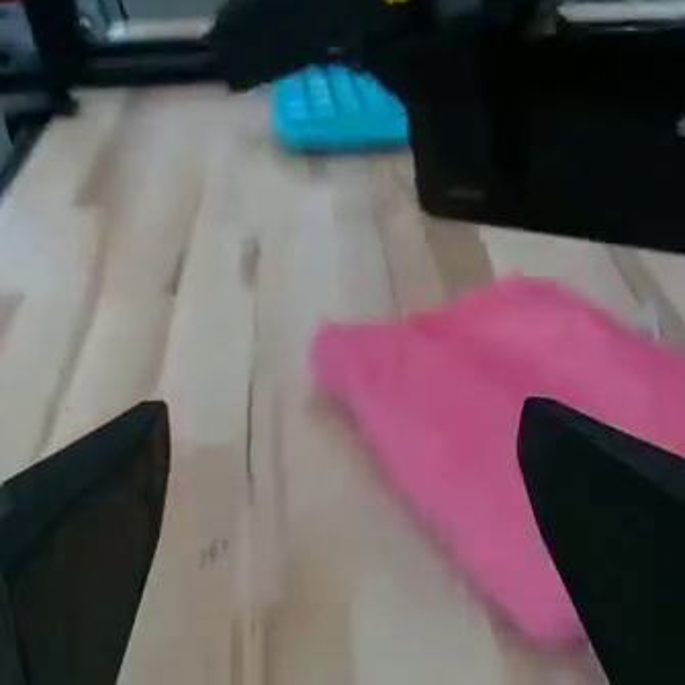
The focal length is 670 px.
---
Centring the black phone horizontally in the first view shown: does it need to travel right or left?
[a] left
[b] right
a

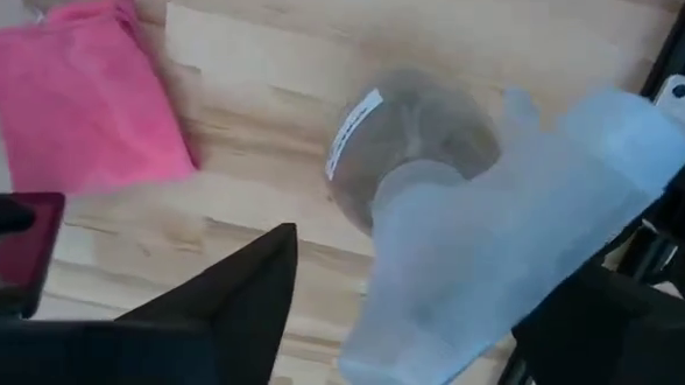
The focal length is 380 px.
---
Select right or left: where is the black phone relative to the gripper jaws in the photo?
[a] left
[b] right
a

